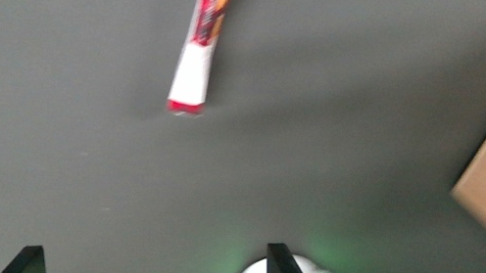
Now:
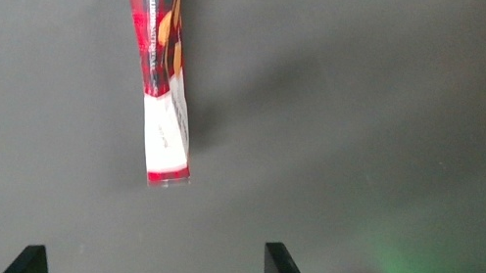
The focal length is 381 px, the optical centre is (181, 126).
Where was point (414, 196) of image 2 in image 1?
[352, 198]
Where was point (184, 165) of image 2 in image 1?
[196, 104]
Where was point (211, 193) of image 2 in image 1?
[201, 143]
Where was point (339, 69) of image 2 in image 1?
[330, 79]
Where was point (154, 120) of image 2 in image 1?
[191, 62]
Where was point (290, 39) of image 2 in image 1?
[303, 43]
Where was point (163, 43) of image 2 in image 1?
[219, 8]
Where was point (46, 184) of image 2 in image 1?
[75, 92]
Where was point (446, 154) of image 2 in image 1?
[385, 172]
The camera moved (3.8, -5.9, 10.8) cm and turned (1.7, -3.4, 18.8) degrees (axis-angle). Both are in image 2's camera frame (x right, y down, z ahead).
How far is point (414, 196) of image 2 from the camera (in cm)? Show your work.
Match in image 1: (352, 198)
Lens distortion: small
Corrected for the turn = (352, 198) rotated by (-1.7, 3.4, -18.8) degrees = (397, 147)
Shift in y = 147 − 196 = -49 px
Pixels from centre = 147 − 126 = 21 px
Depth = (focal length × move down − pixels from centre × move ahead) / shift = (381 × (-5.9) − 21 × 10.8) / (-49) = (-2247.9 − 226.8) / (-49) = -2474.7 / (-49) = 50.5 cm
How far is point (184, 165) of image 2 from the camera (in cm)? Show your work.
Match in image 1: (196, 104)
Lens distortion: small
Corrected for the turn = (196, 104) rotated by (-1.7, 3.4, -18.8) degrees = (212, 108)
Shift in y = 108 − 165 = -57 px
Pixels from centre = 108 − 126 = -18 px
Depth = (focal length × move down − pixels from centre × move ahead) / shift = (381 × (-5.9) − (-18) × 10.8) / (-57) = (-2247.9 − (-194.4)) / (-57) = -2053.5 / (-57) = 36.0 cm
